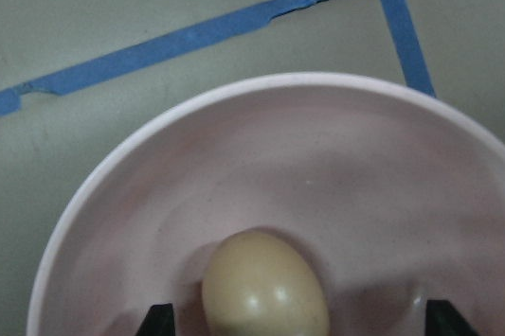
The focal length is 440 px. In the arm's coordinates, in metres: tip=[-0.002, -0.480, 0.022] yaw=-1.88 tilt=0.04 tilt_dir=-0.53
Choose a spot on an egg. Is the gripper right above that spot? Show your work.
Egg: at (265, 309)
Spot straight below the gripper: (297, 316)
Gap right in the image ≈ -0.012 m
Gap up in the image ≈ 0.010 m
Image right, in the arm's axes = (cos(yaw), sin(yaw)) = (cos(-1.88), sin(-1.88)) = (-0.304, -0.953)
Image up, in the arm's axes = (-sin(yaw), cos(yaw)) = (0.953, -0.304)
Move = gap right × image right + gap up × image up = -0.012 × (-0.304, -0.953) + 0.010 × (0.953, -0.304) = (0.013, 0.008) m
Goal = tip + move = (-0.002, -0.480) + (0.013, 0.008) = (0.011, -0.472) m
Length of the move = √(0.013² + 0.008²) = 0.015 m
Lined up (within 0.02 m)? 0.015 < 0.02, so yes
